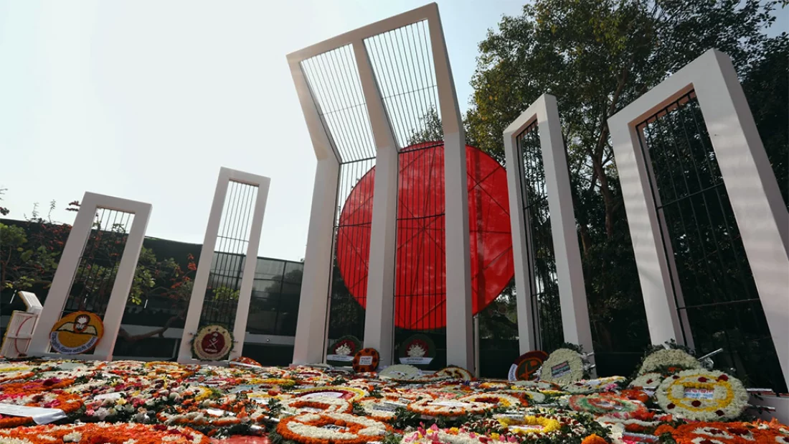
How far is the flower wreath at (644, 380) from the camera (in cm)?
471.1
